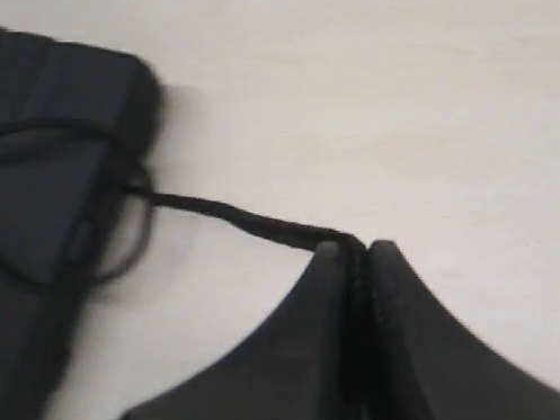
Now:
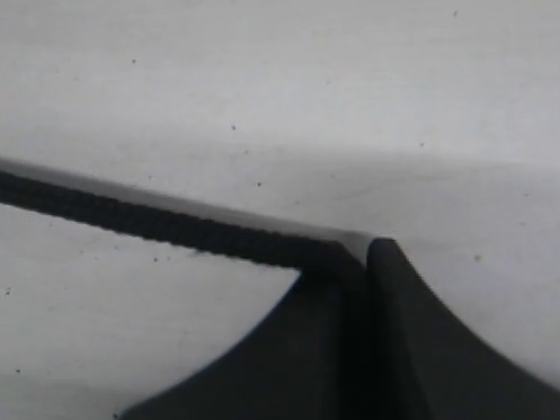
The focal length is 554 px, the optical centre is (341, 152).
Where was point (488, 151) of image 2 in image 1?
[478, 203]
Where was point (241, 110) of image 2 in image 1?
[385, 193]
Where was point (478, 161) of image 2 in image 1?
[474, 207]
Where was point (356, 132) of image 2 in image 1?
[428, 199]
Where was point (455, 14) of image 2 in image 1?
[463, 155]
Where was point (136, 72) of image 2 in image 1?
[348, 182]
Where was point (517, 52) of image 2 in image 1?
[487, 167]
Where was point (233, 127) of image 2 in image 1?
[383, 200]
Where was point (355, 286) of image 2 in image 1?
on the gripper
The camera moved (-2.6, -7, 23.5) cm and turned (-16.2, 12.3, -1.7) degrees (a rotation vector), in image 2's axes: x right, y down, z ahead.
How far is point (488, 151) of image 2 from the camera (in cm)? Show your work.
Same point in image 1: (478, 203)
Lens distortion: small
Corrected for the turn = (478, 203) rotated by (16.2, -12.3, 1.7) degrees = (357, 47)
Shift in x = 357 − 488 = -131 px
Pixels from centre = 357 − 341 = 16 px
Depth = (focal length × move right − pixels from centre × move ahead) ÷ shift = (554 × (-2.6) − 16 × 23.5) ÷ (-131) = (-1440.4 − 376) ÷ (-131) = -1816.4 ÷ (-131) = 13.9 cm
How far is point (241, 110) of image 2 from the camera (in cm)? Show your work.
Same point in image 1: (385, 193)
Lens distortion: small
Corrected for the turn = (385, 193) rotated by (16.2, -12.3, 1.7) degrees = (266, 33)
Shift in y = 33 − 110 = -77 px
Pixels from centre = 33 − 152 = -119 px
Depth = (focal length × move down − pixels from centre × move ahead) ÷ shift = (554 × (-7) − (-119) × 23.5) ÷ (-77) = (-3878 − (-2796.5)) ÷ (-77) = -1081.5 ÷ (-77) = 14.0 cm
